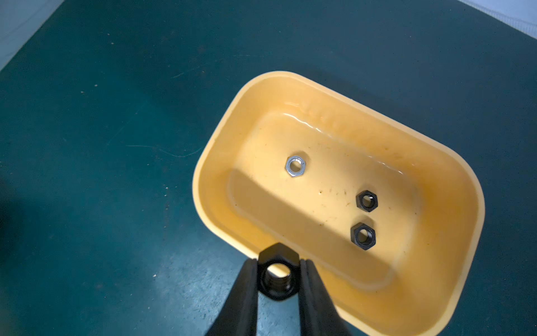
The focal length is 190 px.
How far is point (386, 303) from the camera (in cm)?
18.9
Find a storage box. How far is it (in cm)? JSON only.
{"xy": [226, 137], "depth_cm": 19.7}
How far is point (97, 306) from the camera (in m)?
0.224
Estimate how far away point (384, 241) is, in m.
0.221
